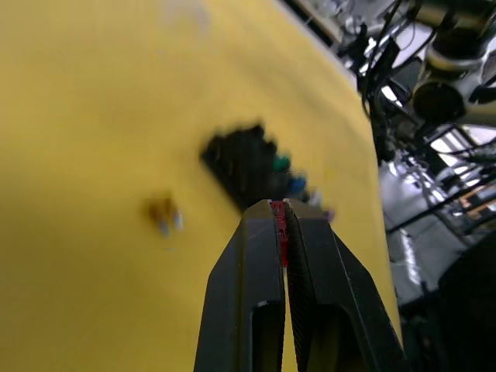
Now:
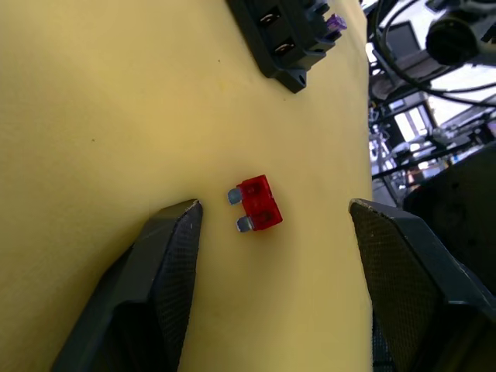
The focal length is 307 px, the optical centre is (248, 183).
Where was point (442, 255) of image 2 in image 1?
on the gripper
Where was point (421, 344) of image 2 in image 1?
on the gripper
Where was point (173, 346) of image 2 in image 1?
on the gripper
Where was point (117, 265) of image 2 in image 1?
on the gripper
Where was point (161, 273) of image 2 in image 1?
on the gripper
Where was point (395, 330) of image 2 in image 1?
on the gripper
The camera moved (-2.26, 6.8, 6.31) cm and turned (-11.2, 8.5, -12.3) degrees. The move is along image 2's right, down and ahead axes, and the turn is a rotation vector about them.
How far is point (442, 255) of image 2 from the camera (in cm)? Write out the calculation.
In image 1: it moves with the camera, so can't triangulate
Depth ~ 6.3 cm
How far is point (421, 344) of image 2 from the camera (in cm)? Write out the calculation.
In image 1: it moves with the camera, so can't triangulate
Depth ~ 6.0 cm
